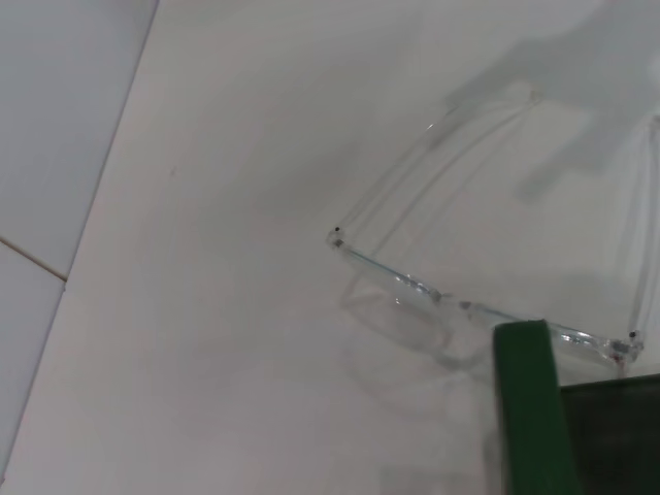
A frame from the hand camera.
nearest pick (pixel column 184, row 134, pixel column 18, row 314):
Pixel column 18, row 314.
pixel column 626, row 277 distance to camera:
262 mm.
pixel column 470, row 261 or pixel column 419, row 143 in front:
Pixel column 470, row 261.
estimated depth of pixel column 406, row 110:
376 mm.
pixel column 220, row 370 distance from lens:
334 mm.
